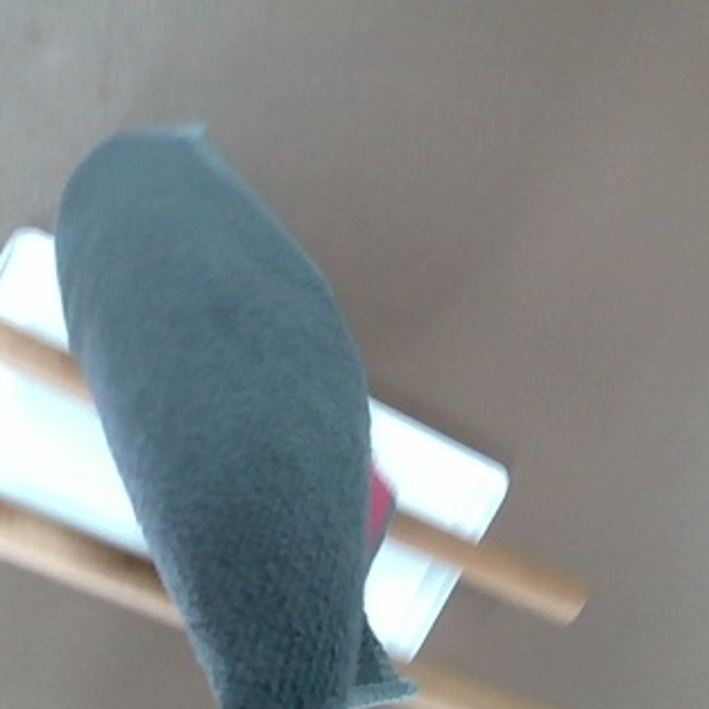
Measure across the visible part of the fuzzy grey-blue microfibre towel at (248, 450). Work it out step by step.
Real size: about 4.7 cm
Endpoints: (129, 497), (365, 405)
Size in pixels = sqrt((365 - 129)^2 + (497 - 405)^2) = 253 px
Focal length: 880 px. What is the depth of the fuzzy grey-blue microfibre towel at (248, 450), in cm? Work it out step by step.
Distance from the camera = focal length * real size / size in pixels = 880 * 4.7 / 253 = 16.3 cm
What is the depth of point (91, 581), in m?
0.248
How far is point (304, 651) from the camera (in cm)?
13.2
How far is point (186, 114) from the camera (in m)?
0.344
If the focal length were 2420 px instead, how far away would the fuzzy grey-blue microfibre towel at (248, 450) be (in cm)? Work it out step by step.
Distance from the camera = focal length * real size / size in pixels = 2420 * 4.7 / 253 = 45.0 cm
